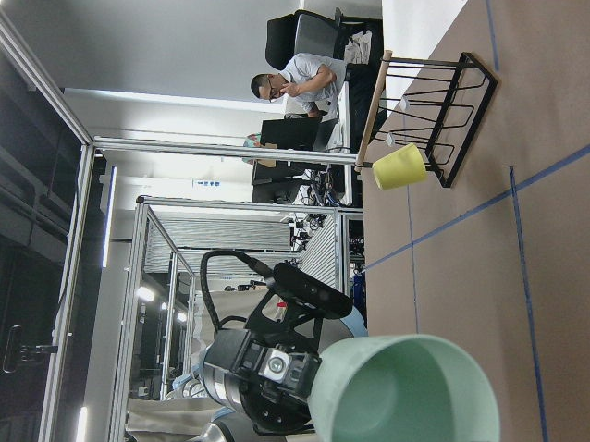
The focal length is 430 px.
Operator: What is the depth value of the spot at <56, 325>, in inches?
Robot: 47.6
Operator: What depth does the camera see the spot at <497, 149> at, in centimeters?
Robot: 69.5
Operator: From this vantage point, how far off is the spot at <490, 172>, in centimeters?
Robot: 71.4
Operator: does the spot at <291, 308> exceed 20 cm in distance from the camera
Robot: Yep
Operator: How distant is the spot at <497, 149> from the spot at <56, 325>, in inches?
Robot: 47.1
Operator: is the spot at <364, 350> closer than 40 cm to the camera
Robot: Yep
